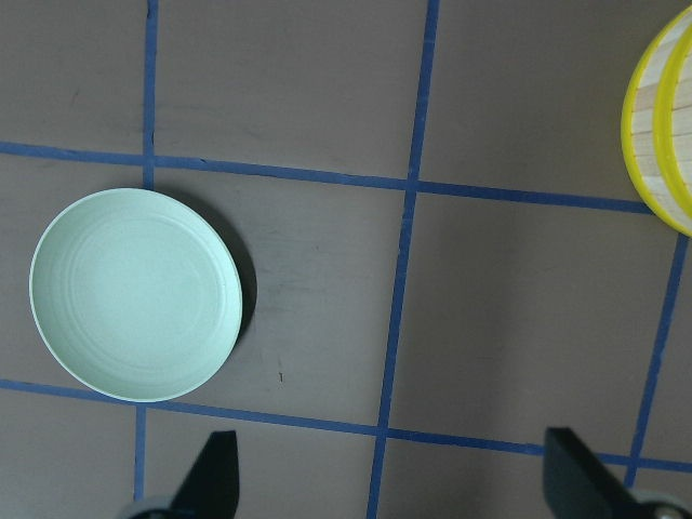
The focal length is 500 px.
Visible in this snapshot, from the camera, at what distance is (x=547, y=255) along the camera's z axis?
0.447 metres

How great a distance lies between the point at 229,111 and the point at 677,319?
44.2 centimetres

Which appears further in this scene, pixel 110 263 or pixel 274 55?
pixel 110 263

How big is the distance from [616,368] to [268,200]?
13.97 inches

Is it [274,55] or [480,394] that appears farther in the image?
[480,394]

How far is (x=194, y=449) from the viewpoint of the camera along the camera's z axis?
1.650ft

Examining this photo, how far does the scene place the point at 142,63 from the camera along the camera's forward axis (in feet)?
1.457

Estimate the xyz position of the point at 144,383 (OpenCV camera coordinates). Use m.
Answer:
(-0.197, 0.119, 0.478)

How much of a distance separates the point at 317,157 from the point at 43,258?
268 mm

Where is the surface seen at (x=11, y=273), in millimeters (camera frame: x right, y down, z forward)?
(-331, 14, 485)

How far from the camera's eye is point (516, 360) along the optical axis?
46.5cm

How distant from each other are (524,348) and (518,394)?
0.045 meters

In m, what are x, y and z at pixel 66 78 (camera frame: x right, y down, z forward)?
(-0.257, -0.163, 0.451)

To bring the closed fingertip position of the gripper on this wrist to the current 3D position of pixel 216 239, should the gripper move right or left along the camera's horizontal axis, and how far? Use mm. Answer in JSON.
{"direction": "left", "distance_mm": 130}

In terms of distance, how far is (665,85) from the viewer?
36.2cm

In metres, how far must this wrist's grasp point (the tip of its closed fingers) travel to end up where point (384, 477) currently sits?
0.369

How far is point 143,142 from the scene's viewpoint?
1.494 feet

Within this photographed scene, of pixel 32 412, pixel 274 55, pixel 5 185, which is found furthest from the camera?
pixel 32 412

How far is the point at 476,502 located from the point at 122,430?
1.182 ft

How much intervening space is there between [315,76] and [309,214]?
0.396 feet

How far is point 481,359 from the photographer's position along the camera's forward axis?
0.467 m

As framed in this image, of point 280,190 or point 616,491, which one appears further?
point 280,190

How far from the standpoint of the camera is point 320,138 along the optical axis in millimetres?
444

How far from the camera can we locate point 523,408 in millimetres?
472

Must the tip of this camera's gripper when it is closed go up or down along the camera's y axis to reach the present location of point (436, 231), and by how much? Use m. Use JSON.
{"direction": "up", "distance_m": 0.082}

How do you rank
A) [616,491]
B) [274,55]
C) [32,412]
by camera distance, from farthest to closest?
[32,412] > [274,55] > [616,491]

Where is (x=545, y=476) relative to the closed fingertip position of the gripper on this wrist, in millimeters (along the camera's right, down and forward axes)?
(45, 5, -15)
